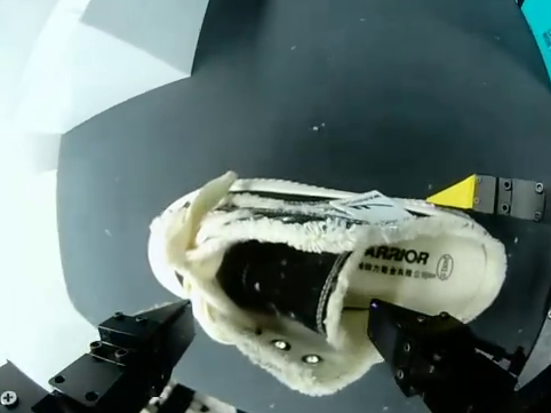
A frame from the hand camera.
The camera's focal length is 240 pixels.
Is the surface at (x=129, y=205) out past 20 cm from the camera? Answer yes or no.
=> yes
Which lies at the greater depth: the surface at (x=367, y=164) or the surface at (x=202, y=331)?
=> surface at (x=202, y=331)
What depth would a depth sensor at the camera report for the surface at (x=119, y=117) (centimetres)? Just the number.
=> 25.6
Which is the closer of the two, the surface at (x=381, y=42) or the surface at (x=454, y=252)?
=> surface at (x=454, y=252)
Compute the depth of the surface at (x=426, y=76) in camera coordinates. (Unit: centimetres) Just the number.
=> 14.4
